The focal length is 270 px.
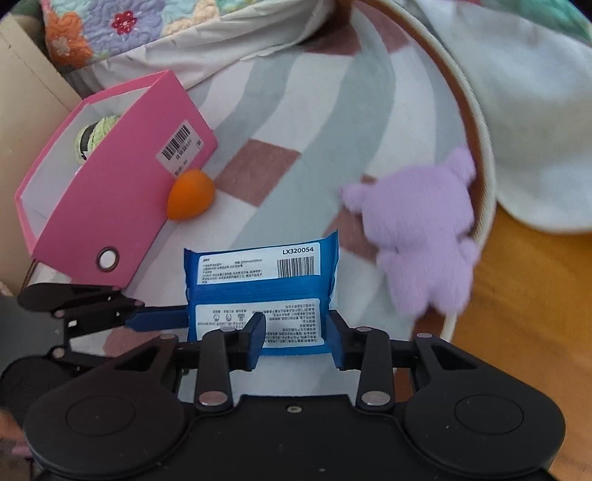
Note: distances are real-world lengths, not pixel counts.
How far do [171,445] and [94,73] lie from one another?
1.917ft

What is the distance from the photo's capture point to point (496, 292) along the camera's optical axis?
0.16 meters

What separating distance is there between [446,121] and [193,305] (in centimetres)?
22.8

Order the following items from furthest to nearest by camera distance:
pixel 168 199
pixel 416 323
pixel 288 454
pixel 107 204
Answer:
pixel 168 199 > pixel 107 204 > pixel 416 323 > pixel 288 454

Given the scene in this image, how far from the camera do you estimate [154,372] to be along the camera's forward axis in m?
0.06

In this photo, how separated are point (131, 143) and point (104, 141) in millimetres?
27

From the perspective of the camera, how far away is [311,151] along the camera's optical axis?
0.24m

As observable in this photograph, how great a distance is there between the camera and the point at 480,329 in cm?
15.2

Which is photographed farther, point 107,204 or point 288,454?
point 107,204

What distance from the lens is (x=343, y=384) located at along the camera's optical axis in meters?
0.16

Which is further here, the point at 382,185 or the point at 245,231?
the point at 245,231

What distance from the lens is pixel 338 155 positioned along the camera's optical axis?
0.759ft

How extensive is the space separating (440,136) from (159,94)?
239 millimetres

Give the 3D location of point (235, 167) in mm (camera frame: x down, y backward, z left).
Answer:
(-89, -262, 59)

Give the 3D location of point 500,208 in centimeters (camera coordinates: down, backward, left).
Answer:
(-3.9, -17.6, -16.8)

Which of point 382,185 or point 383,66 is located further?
point 383,66

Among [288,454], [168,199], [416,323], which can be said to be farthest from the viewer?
[168,199]

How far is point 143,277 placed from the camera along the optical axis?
0.24 m

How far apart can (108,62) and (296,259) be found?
1.618 ft

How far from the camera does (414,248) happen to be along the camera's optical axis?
0.498ft

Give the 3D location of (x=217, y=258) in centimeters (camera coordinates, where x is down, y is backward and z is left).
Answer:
(0.2, -18.3, 5.2)

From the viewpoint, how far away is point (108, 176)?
0.605ft

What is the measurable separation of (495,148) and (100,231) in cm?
32.6
